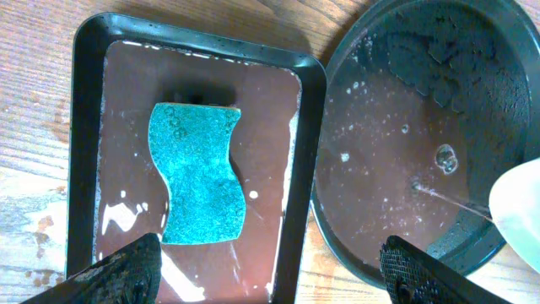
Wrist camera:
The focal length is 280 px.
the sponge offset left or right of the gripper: Left 60 millimetres.
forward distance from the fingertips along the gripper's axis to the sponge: 121 millimetres.
